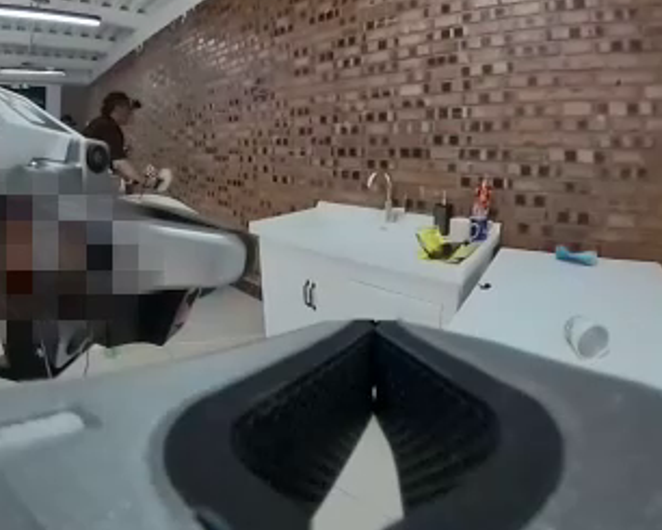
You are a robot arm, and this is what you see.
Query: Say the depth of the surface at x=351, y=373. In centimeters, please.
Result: 11.1 centimeters.
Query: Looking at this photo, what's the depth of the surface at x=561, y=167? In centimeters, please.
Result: 103.0 centimeters.
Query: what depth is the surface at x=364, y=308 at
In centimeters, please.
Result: 126.1 centimeters.
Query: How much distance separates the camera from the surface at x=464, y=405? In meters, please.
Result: 0.076 meters.
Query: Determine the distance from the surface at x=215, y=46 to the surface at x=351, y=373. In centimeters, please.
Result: 287.1 centimeters.
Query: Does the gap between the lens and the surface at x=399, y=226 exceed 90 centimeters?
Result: Yes.
